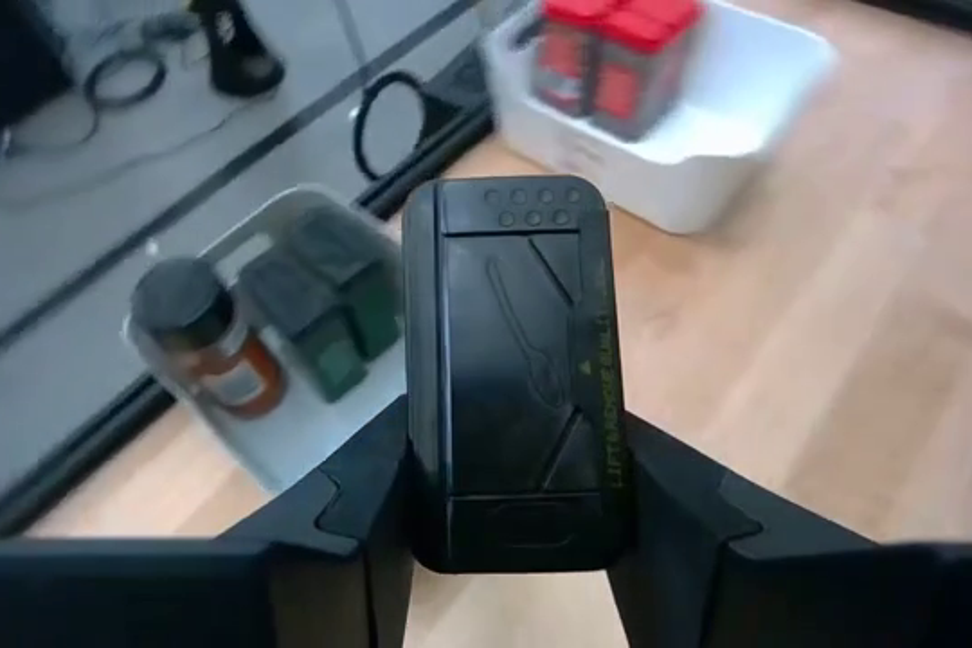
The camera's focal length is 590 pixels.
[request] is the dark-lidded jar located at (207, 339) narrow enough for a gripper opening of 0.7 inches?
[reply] no
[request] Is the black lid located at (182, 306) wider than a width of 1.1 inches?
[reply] yes
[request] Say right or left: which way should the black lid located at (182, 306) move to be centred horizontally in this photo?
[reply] right
